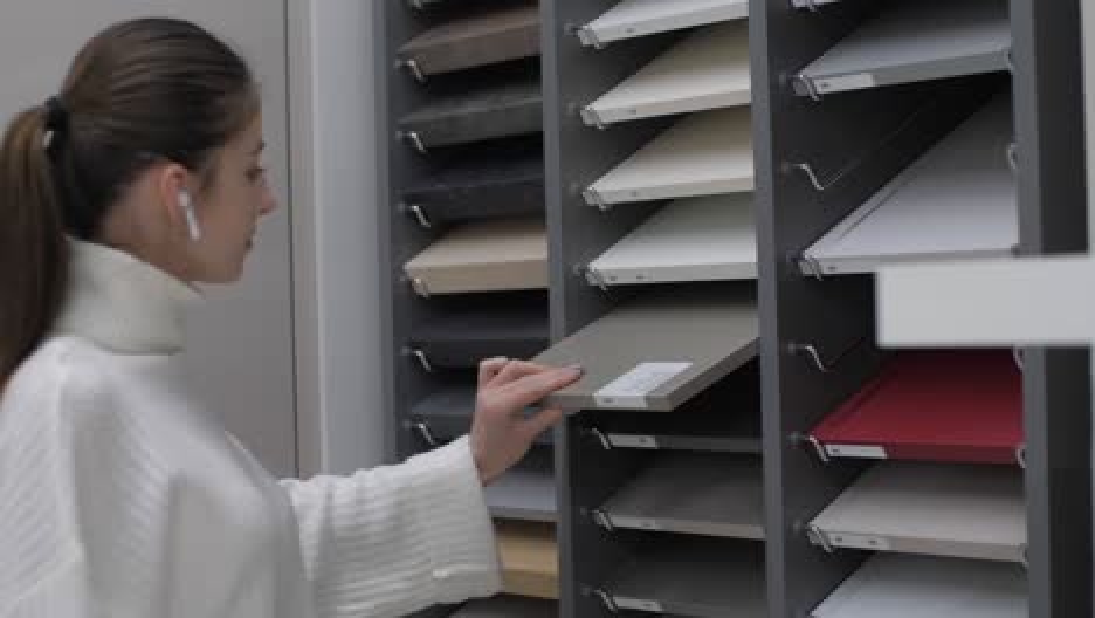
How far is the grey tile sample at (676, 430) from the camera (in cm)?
190.8
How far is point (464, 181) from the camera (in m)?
2.232
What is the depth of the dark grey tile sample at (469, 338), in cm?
224.6
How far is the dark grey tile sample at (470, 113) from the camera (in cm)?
220.7
